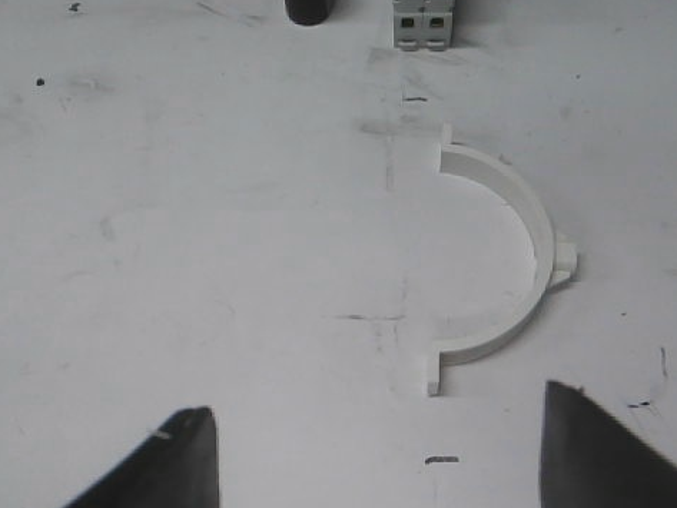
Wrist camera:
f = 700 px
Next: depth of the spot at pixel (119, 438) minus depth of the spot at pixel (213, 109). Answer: approximately -0.092 metres
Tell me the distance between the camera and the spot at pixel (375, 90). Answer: approximately 0.435 metres
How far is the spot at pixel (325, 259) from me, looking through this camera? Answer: approximately 0.383 metres
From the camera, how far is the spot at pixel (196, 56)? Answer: approximately 0.458 metres
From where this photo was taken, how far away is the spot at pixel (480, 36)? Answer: approximately 0.449 metres
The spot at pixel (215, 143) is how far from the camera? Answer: approximately 0.425 metres
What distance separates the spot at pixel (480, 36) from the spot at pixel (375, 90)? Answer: approximately 0.079 metres
